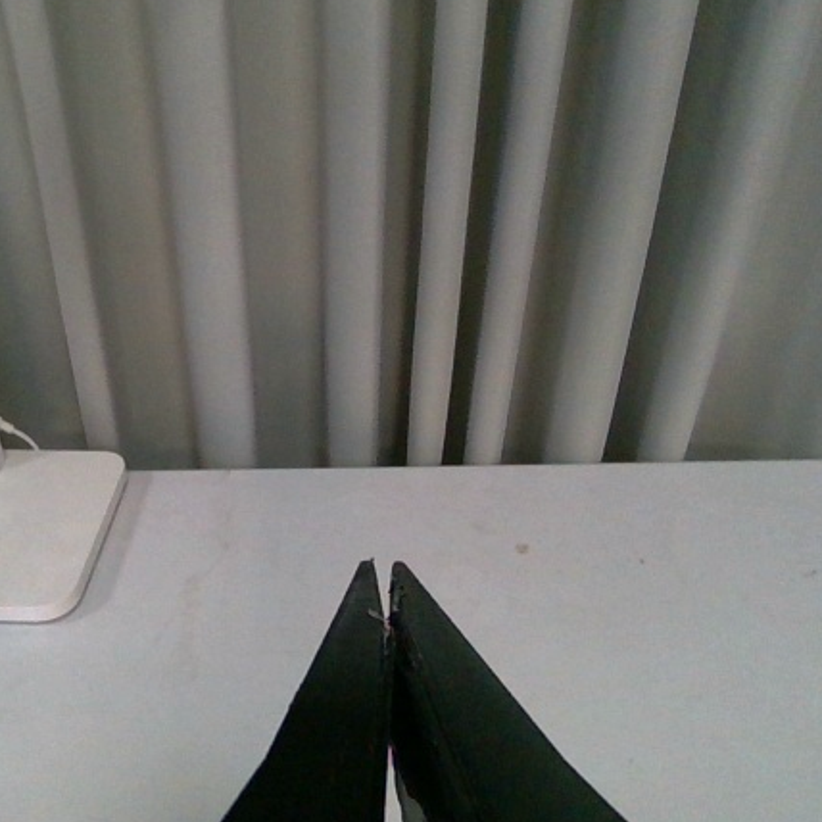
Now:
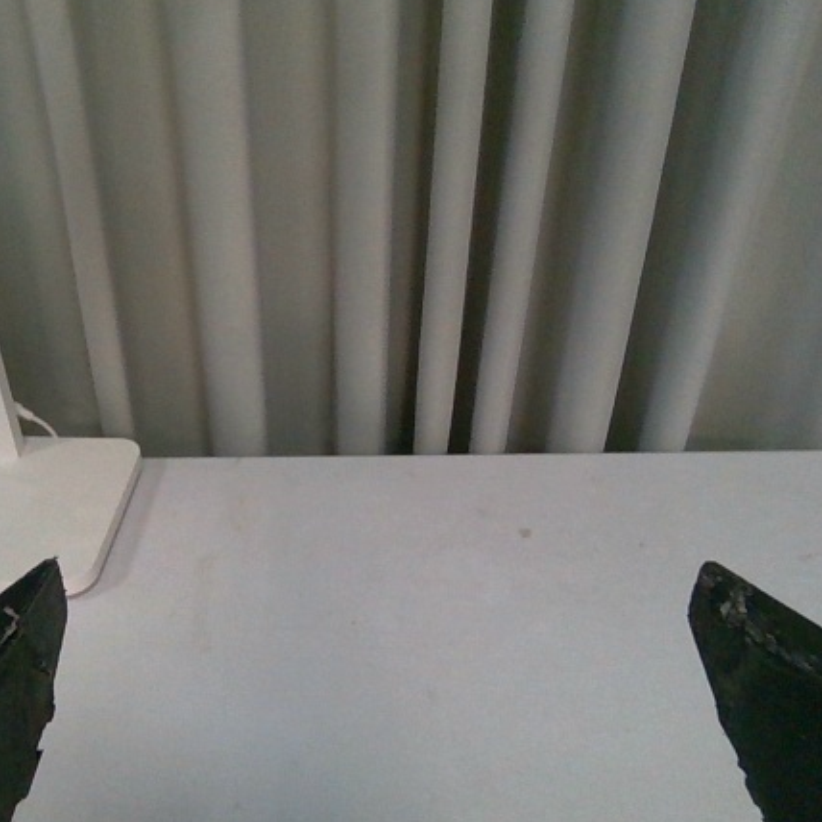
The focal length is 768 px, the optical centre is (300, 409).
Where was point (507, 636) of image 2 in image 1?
[505, 660]
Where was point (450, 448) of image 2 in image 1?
[444, 458]
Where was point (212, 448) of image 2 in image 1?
[200, 459]
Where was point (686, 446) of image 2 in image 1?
[686, 455]
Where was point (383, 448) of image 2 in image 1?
[375, 458]
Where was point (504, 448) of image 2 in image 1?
[500, 458]
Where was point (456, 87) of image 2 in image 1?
[450, 88]
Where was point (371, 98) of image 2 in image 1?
[362, 100]
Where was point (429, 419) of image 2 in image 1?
[423, 428]
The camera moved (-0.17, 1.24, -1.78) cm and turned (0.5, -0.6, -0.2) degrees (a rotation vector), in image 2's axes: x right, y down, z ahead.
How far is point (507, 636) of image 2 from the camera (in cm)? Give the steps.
In image 1: (505, 660)
Lens distortion: small
Without the rotation = (505, 660) rotated by (-0.5, 0.6, 0.2) degrees = (513, 669)
Disparity in y = 669 − 636 = 33 px
Pixels from centre = 669 − 409 = 260 px
Depth = (focal length × move down − pixels from centre × move ahead) ÷ disparity = (768 × 1.24 − 260 × (-1.78)) ÷ 33 = (952.32 − (-462.8)) ÷ 33 = 1415.12 ÷ 33 = 42.9 cm
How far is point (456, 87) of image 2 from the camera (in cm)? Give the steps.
In image 1: (450, 88)
Lens distortion: small
Without the rotation = (450, 88) rotated by (-0.5, 0.6, 0.2) degrees = (459, 96)
Disparity in y = 96 − 87 = 9 px, too small to triangulate
Depth ≈ 47.8 cm
